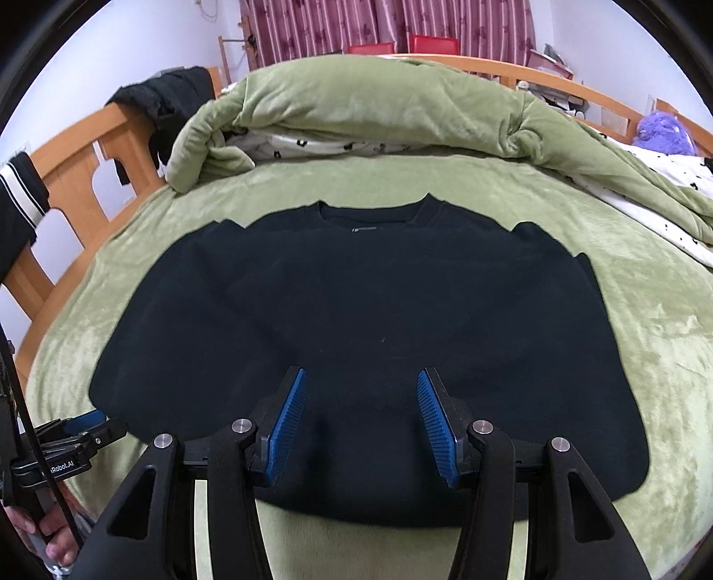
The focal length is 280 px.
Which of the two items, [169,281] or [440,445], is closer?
[440,445]

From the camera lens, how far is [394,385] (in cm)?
19.2

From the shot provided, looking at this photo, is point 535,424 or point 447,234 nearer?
point 535,424

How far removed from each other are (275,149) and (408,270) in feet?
1.87

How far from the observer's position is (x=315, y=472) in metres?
0.15

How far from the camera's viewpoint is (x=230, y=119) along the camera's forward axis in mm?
516

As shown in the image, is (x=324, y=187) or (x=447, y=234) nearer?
(x=447, y=234)

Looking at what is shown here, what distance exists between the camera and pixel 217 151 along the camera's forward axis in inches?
21.88

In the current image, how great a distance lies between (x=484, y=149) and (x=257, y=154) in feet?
1.92

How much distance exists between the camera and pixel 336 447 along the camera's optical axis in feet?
0.52

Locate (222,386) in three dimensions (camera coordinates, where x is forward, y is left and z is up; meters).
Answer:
(0.204, 0.118, -0.069)

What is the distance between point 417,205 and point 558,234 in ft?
0.70

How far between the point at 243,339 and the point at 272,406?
0.553 feet

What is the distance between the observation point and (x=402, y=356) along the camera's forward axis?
0.690 feet

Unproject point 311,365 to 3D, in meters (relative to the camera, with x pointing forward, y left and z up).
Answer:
(0.212, 0.040, -0.048)

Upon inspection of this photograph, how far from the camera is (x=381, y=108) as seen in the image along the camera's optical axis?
0.45 meters

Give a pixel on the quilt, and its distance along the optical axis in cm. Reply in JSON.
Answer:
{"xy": [379, 102], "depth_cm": 44.8}

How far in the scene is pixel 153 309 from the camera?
236 mm
